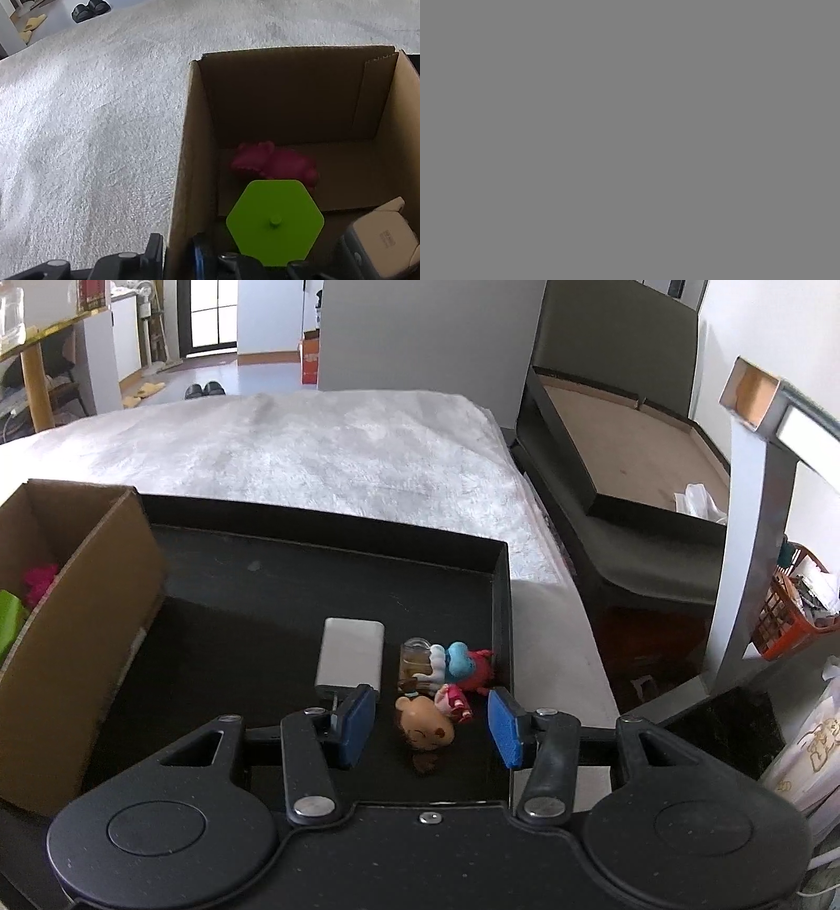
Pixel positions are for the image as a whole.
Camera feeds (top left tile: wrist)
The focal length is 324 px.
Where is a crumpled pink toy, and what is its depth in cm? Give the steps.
Position in the image: (271, 163)
Opposite edges: (232, 156), (316, 169)
Size in the image = √((316 − 232)² + (169 − 156)²) = 85 px
Real size ≈ 5.6 cm
Depth = focal length × real size / size in the image = 324 × 5.6 / 85 = 21.3 cm
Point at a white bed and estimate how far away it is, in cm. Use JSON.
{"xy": [54, 144], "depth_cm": 35.6}
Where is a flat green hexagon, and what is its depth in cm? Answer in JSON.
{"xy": [275, 222], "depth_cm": 16.3}
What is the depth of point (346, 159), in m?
0.223
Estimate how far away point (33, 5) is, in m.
2.446
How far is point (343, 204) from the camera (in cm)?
20.3
